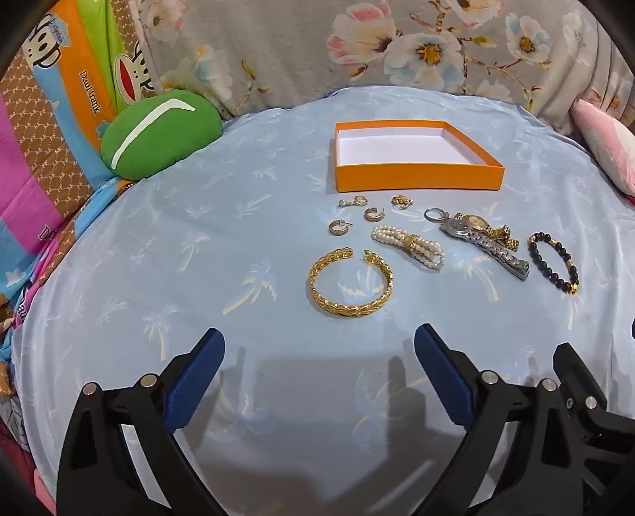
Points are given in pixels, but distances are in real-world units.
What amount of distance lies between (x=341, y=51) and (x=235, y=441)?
0.71m

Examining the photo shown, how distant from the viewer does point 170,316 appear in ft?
0.56

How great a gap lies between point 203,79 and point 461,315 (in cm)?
78.4

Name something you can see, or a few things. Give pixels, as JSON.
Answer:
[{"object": "gold braided bangle", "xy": [351, 284]}]

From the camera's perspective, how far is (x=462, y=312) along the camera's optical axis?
0.14 meters

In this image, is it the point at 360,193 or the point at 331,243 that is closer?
the point at 331,243

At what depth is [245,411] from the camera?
0.376ft

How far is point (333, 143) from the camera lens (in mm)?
390

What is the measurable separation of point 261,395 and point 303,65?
68.6cm

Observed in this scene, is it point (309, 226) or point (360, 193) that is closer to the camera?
point (309, 226)

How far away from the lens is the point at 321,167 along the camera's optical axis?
323 mm

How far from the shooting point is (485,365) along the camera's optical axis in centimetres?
10.9

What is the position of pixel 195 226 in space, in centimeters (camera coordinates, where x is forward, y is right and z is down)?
(26.3, -14.4, -3.8)

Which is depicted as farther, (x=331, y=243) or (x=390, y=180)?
(x=390, y=180)

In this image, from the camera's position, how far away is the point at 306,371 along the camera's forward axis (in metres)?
0.13

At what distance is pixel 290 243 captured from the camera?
8.43 inches

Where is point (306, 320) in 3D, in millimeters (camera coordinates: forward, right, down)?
(156, -7, 41)

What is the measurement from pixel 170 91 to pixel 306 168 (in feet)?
2.10
